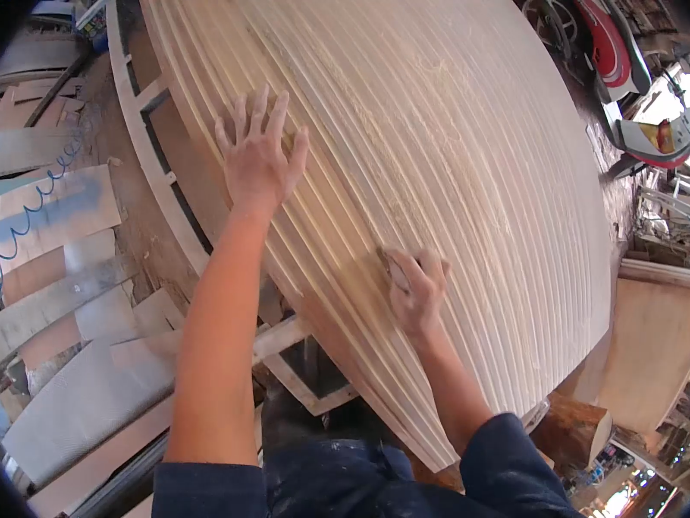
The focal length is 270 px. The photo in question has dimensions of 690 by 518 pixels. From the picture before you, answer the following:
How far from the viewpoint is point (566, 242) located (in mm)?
420

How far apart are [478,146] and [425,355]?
1.095 ft

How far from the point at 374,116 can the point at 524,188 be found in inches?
11.46

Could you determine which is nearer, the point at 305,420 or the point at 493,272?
the point at 493,272

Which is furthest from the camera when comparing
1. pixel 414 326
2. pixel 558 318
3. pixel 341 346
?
pixel 558 318

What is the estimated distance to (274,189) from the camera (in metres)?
0.306

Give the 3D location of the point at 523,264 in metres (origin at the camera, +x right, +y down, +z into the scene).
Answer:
(0.332, 0.010, 0.416)

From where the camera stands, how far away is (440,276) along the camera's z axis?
33.3 centimetres

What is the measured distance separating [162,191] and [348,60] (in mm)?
369

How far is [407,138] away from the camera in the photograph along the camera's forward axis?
0.349 meters

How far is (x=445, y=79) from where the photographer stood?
1.089ft

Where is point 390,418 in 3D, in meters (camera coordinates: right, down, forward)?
(0.089, 0.321, 0.458)

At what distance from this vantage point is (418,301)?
330mm

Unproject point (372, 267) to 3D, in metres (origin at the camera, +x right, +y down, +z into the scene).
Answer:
(0.040, 0.012, 0.383)

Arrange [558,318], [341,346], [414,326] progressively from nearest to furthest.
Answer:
[414,326] → [341,346] → [558,318]

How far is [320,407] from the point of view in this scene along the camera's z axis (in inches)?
19.55

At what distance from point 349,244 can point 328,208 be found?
0.193 ft

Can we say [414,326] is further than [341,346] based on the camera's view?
No

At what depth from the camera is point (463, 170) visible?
0.367 meters

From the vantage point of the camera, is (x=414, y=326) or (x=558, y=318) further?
(x=558, y=318)

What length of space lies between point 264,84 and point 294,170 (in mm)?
146

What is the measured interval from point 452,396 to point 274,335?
30.1 cm

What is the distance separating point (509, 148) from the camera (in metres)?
0.365
